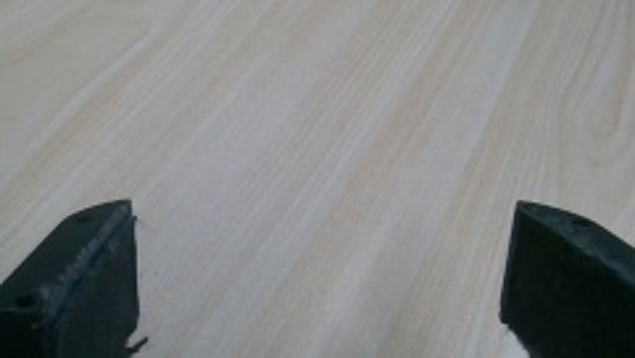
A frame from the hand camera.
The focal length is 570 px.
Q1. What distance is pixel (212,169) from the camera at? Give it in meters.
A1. Roughly 0.175 meters from the viewpoint.

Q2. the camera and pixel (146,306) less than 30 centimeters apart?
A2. Yes.

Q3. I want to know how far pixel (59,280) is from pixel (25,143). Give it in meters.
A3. Best guess: 0.122 meters.

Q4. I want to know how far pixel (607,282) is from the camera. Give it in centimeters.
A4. It's about 7.7 centimeters away.

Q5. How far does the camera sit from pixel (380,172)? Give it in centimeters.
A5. It's roughly 18.2 centimeters from the lens.

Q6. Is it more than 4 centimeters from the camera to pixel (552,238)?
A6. Yes.

